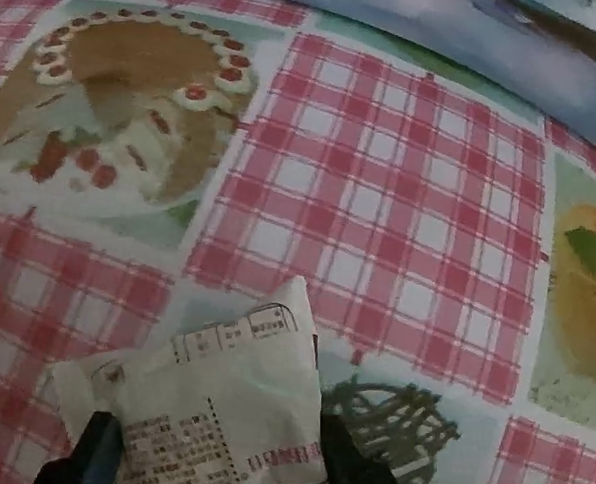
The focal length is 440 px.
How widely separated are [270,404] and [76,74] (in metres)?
0.155

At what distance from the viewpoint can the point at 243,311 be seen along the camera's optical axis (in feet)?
0.441

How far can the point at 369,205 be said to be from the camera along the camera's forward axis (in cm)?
15.4

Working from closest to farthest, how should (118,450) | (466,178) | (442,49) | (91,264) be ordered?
1. (118,450)
2. (91,264)
3. (466,178)
4. (442,49)

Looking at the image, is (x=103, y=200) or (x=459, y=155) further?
(x=459, y=155)

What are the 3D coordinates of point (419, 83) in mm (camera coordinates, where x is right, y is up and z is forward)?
(55, 70, 180)

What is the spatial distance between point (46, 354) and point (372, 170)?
130mm

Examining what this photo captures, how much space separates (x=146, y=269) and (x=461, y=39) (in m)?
0.168

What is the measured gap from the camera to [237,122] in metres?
0.160

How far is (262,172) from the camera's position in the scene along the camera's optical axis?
0.503 ft

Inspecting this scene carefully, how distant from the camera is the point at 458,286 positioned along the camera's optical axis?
5.82 inches

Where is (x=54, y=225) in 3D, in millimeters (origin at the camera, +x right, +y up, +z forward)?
(-84, 8, 137)

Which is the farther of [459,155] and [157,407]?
[459,155]

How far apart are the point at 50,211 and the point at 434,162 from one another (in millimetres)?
144

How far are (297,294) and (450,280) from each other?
6.4cm

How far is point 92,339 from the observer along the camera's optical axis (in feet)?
0.411

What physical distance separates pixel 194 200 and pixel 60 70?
94 millimetres

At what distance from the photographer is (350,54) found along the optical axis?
0.181 meters

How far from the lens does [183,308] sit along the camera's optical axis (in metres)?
0.133

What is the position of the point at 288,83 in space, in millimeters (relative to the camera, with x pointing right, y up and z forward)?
(-2, 64, 170)

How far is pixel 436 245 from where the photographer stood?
0.152 metres

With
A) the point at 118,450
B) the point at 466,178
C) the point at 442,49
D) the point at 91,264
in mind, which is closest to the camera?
the point at 118,450
